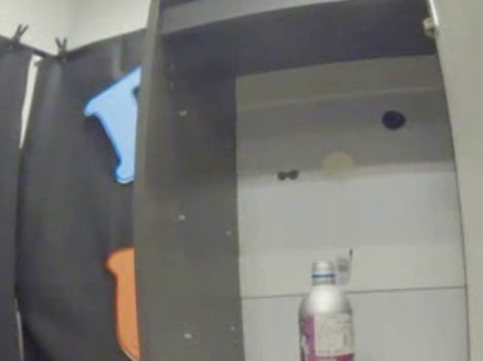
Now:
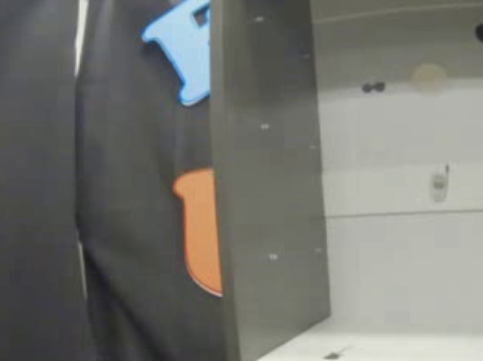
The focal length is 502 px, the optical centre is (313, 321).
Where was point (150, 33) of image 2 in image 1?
[92, 107]
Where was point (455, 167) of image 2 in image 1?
[358, 251]
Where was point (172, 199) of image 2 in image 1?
[106, 274]
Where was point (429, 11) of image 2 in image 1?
[341, 101]
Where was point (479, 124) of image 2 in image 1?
[380, 209]
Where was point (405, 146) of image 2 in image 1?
[312, 230]
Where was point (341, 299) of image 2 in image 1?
out of view
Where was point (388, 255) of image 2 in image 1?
[295, 331]
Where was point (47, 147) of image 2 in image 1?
out of view
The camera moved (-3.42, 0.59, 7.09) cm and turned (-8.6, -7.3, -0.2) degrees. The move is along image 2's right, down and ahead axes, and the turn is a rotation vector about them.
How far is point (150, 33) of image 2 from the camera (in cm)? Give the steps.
Match in image 1: (92, 107)
Lens distortion: too large to triangulate
Depth by eye ≈ 101.0 cm
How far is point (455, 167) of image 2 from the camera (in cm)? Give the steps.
Match in image 1: (358, 251)
Lens distortion: too large to triangulate
Depth by eye ≈ 63.6 cm
